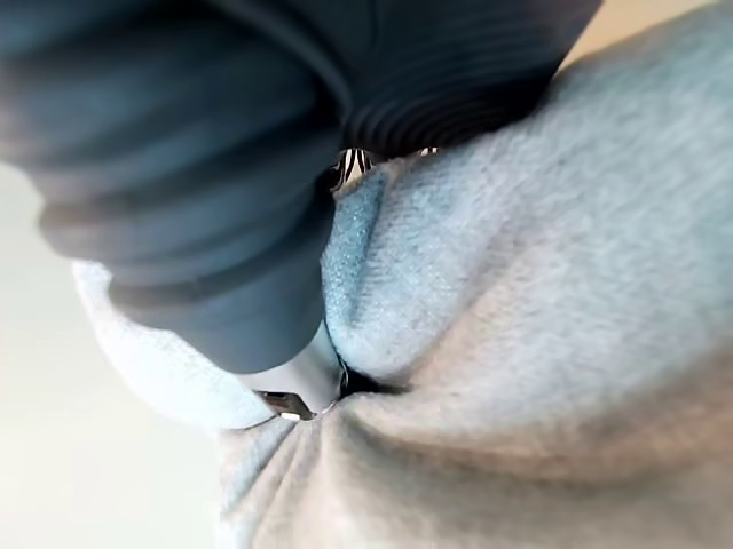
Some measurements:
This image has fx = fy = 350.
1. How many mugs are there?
There are no mugs in view.
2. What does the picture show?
A close-up of dark ridged gripper fingers pressing into or pinching soft, folded light grey fabric, against a pale background.
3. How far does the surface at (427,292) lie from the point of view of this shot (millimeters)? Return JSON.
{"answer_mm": 74}
